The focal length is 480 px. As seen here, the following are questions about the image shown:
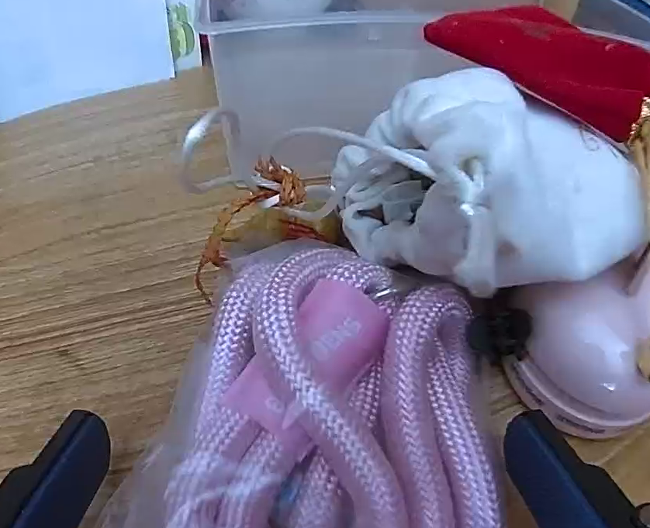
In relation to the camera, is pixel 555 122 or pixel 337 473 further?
pixel 555 122

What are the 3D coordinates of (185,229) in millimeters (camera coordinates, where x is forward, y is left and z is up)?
(178, 54, 14)

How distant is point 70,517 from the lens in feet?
0.25

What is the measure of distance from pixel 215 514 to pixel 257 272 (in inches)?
2.21

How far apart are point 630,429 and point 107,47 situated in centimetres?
31.9

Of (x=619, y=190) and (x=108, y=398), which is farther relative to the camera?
(x=108, y=398)

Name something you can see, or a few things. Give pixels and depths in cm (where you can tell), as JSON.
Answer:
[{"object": "white drawstring pouch", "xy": [502, 198], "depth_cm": 10.2}, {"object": "wooden desk", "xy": [36, 283], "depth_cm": 15.6}, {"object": "clear plastic bag", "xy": [331, 477]}, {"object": "translucent plastic bin", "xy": [354, 35], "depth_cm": 15.2}]

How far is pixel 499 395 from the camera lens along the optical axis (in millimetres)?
133

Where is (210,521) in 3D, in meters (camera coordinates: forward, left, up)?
(0.080, 0.022, -0.049)

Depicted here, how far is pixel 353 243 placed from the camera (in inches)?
5.21

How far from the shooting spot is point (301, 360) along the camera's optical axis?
9.8 centimetres

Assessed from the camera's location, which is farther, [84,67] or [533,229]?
[84,67]

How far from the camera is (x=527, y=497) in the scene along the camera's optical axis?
90 millimetres

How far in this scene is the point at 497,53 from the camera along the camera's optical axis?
0.392ft

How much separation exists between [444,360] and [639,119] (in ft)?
0.29

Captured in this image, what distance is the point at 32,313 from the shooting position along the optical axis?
147 millimetres

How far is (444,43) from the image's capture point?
0.13m

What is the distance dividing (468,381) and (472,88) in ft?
0.23
